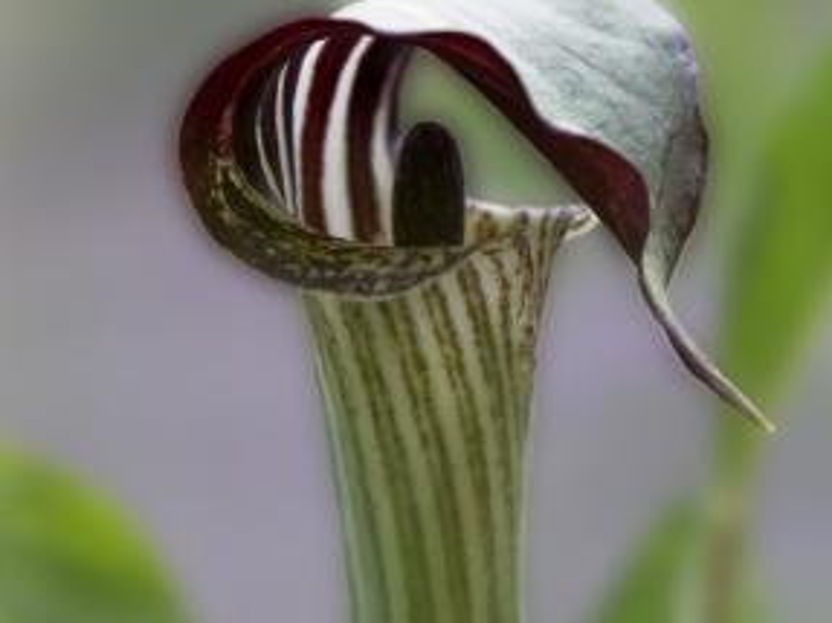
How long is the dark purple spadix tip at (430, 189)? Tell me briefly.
Around 1.1cm long.

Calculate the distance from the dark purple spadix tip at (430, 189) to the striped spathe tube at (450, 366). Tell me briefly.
About 1.6cm.

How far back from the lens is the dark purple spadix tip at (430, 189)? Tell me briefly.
24.3cm.

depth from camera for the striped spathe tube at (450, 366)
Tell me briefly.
It's about 23.9cm away.

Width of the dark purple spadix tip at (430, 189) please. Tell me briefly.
0.6cm, roughly.

